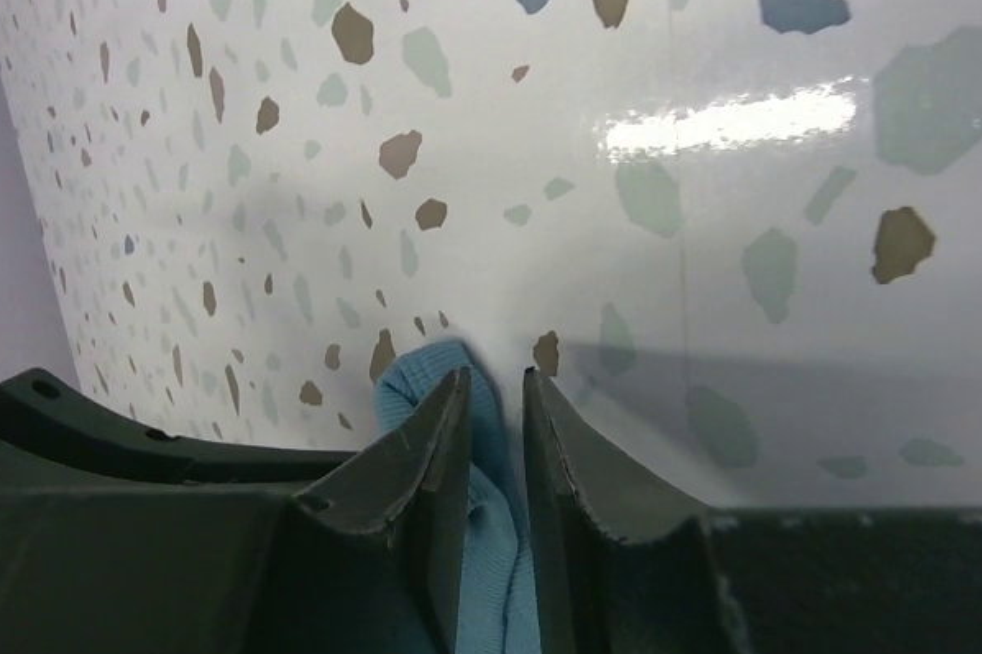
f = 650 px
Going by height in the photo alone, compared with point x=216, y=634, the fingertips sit higher.
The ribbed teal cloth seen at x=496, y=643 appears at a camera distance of 18.7 cm.
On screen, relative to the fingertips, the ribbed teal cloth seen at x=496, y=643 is lower.
